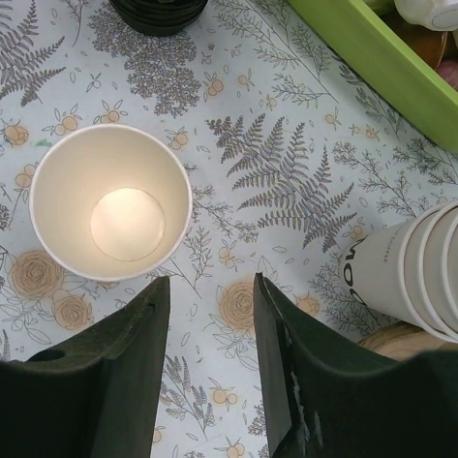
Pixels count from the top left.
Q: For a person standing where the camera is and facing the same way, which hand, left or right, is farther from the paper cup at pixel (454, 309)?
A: Left
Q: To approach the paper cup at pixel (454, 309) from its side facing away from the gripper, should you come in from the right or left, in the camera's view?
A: Right
